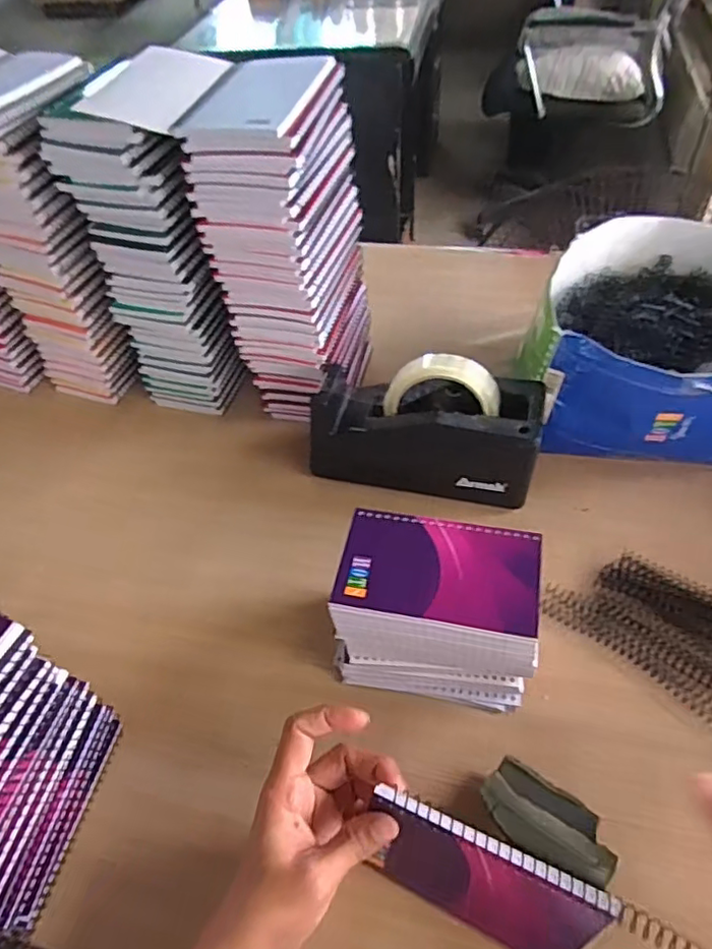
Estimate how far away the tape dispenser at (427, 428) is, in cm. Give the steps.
Edge pixels: (309, 419), (538, 447)
Physical span: about 20.6 cm
Span in the image = sqrt((538 - 309)^2 + (447 - 419)^2) = 231 px
Focal length: about 610 px
Depth = focal length * physical span / span in the image = 610 * 20.6 / 231 = 54.4 cm
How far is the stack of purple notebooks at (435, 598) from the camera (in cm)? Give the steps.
Edge pixels: (327, 610), (540, 610)
Physical span: about 15.1 cm
Span in the image = 540 - 327 = 213 px
Depth = focal length * physical span / span in the image = 610 * 15.1 / 213 = 43.2 cm
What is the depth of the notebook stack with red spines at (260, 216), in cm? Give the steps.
Edge pixels: (248, 59), (308, 420)
Physical span: about 34.6 cm
Span in the image = sqrt((308 - 248)^2 + (420 - 59)^2) = 366 px
Depth = focal length * physical span / span in the image = 610 * 34.6 / 366 = 57.7 cm
